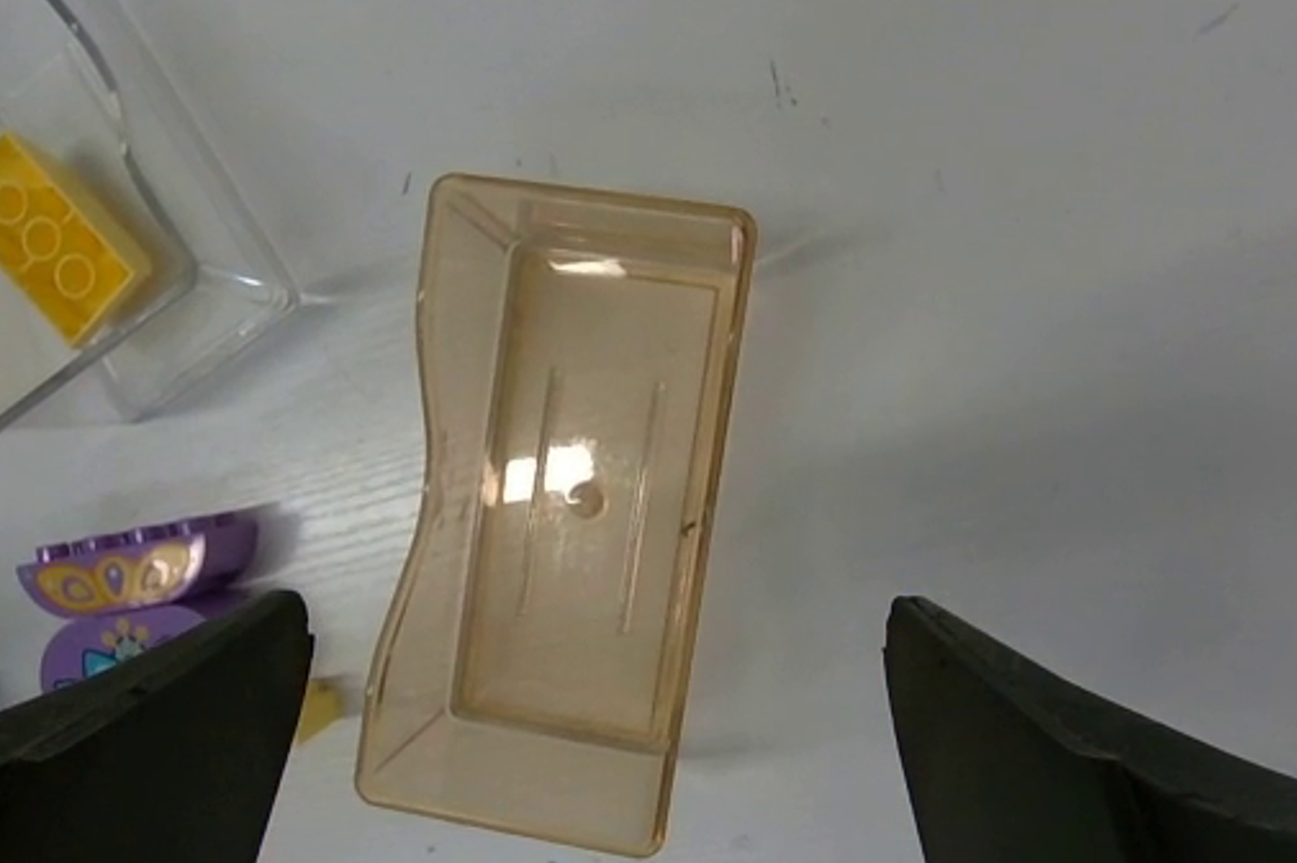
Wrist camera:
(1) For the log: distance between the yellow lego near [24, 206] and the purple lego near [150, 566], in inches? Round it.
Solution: Roughly 5in
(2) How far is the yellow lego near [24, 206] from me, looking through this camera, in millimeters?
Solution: Roughly 301mm
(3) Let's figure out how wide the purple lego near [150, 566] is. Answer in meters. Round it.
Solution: Roughly 0.02m
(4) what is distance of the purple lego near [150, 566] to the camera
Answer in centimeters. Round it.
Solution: Roughly 30cm
